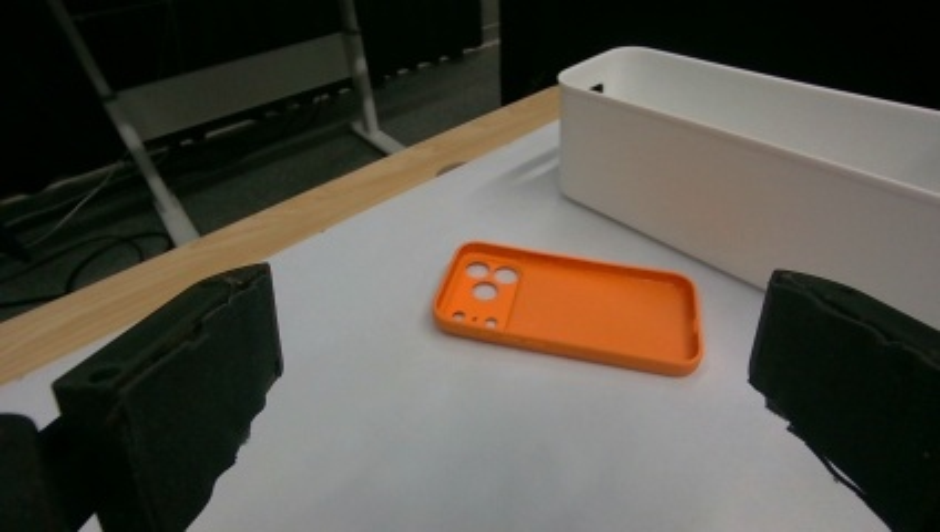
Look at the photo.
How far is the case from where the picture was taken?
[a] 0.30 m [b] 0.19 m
[a] 0.30 m
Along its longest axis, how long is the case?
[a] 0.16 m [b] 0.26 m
[a] 0.16 m
